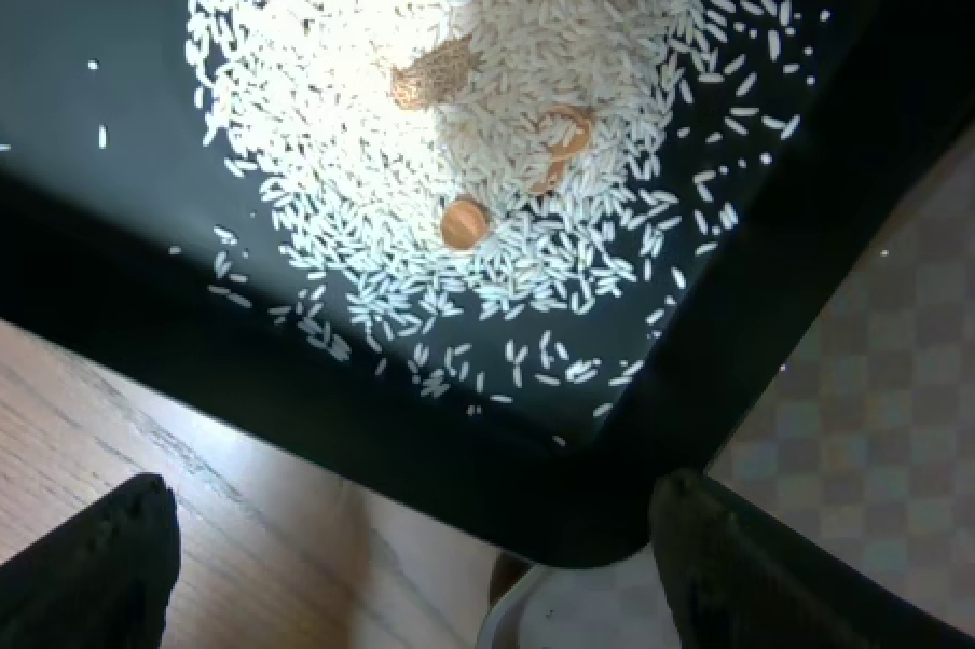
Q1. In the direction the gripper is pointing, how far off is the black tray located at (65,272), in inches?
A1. 4.1 in

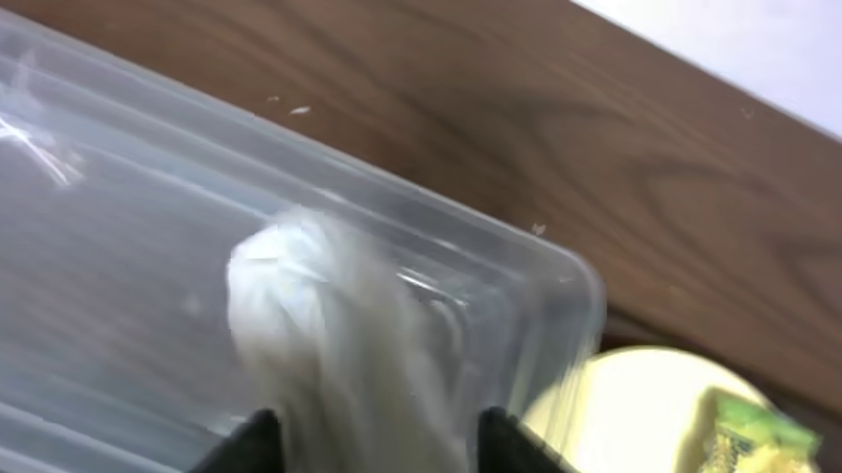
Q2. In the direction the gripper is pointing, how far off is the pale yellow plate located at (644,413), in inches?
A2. 5.2 in

